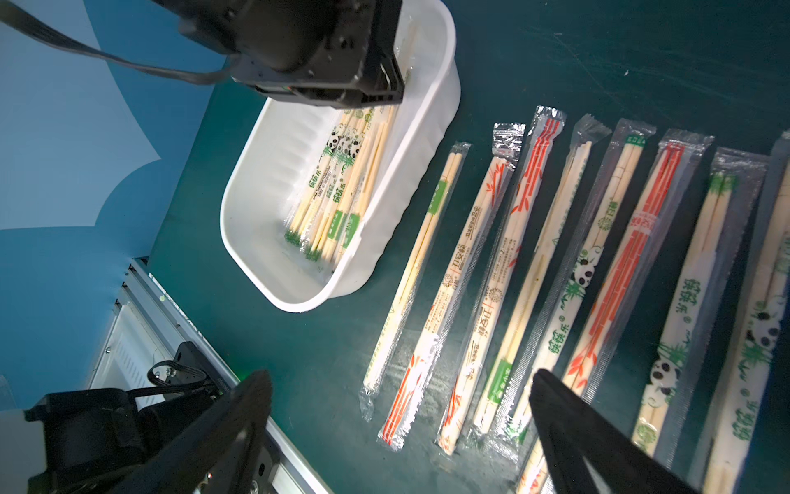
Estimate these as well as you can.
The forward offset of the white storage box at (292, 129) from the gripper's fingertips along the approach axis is 24 centimetres.
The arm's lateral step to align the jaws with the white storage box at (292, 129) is 11 centimetres left.
